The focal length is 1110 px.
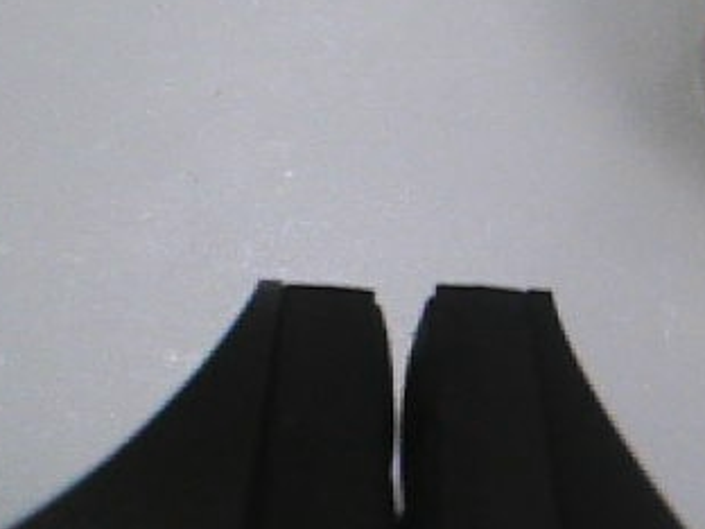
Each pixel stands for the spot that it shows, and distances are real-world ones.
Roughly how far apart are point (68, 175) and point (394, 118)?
0.12 metres

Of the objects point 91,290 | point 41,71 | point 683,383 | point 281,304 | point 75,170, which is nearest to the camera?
point 281,304

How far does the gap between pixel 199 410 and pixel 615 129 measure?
356 millimetres

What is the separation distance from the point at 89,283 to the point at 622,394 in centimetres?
17.9

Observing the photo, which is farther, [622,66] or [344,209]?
[622,66]

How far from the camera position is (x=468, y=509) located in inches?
3.29

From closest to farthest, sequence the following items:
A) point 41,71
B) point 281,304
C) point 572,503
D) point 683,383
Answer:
point 572,503, point 281,304, point 683,383, point 41,71

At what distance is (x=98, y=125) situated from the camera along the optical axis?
427 mm

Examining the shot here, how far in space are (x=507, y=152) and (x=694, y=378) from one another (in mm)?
111

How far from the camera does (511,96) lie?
1.433 ft

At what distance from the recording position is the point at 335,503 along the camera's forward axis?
8.4 centimetres

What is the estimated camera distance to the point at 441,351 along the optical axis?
0.341 feet

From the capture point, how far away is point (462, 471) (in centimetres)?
8.8

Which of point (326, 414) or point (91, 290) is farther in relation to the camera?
point (91, 290)

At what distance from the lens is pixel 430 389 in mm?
98

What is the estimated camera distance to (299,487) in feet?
0.28

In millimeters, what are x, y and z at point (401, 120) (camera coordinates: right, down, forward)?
(19, -56, 428)

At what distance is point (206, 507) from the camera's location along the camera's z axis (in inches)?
3.16

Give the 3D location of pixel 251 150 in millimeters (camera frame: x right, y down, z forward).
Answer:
(-38, -43, 419)

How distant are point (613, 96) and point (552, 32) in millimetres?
44

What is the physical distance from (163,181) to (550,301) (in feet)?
0.98

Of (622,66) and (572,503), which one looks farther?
(622,66)

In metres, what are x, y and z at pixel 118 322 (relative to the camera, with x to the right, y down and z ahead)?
(-0.076, 0.018, 0.373)
